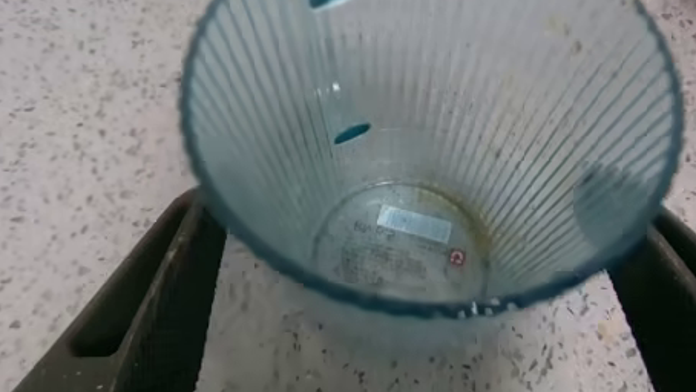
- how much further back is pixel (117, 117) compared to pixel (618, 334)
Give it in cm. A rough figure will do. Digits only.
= 5
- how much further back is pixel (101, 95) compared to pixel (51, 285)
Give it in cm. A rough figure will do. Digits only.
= 4
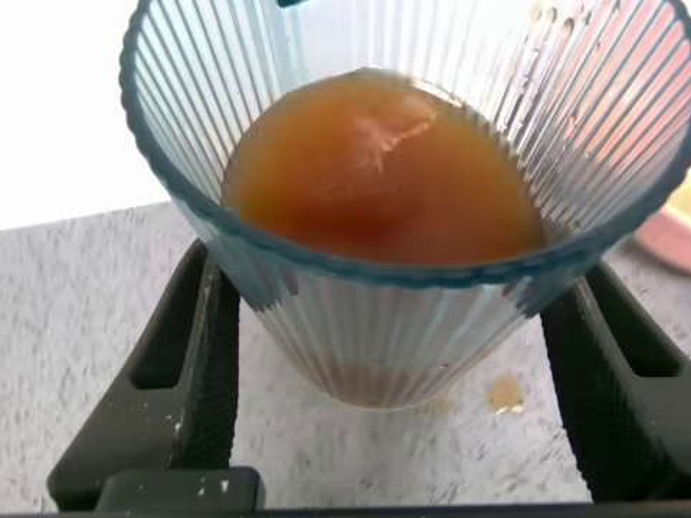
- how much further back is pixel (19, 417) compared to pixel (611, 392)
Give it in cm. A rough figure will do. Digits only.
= 21
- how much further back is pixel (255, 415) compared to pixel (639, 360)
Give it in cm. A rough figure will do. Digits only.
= 19
